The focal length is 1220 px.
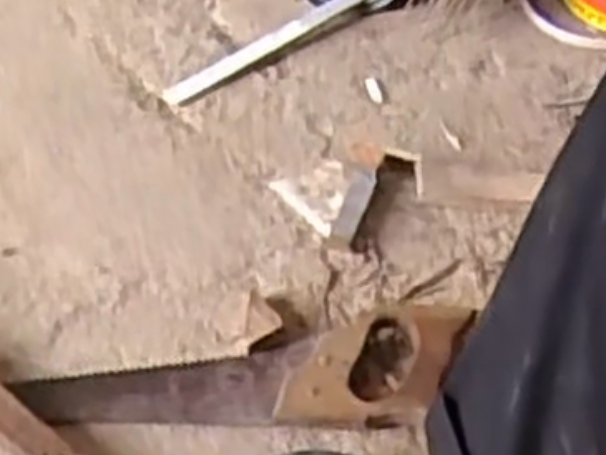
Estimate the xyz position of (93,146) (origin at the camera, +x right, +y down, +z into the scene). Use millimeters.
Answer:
(-177, -69, 1037)

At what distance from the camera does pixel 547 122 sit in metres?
1.094

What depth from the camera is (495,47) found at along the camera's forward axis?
1163mm

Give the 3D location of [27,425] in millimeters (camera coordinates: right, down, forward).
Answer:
(-184, 131, 844)

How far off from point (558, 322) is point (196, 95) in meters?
0.556

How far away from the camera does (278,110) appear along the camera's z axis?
1.073 meters

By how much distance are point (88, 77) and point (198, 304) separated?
266 mm

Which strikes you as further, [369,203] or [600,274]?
[369,203]

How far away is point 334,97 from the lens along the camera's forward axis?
109.9 cm

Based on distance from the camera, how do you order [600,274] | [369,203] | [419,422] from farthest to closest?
[369,203]
[419,422]
[600,274]

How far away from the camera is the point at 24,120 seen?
1.046 meters

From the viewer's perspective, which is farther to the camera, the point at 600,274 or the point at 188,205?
the point at 188,205

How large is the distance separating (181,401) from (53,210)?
0.683 ft

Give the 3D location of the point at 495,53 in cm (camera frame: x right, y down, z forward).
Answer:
(18.5, -16.7, 115.7)

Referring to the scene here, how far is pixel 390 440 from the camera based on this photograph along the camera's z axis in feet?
2.834

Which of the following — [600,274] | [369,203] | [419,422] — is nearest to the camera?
[600,274]

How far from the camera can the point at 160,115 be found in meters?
1.067

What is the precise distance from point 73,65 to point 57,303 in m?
0.256

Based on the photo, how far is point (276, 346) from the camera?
0.908m

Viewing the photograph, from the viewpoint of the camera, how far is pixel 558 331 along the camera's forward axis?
1.950ft

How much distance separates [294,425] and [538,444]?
0.269 m

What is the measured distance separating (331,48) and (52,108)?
10.36 inches
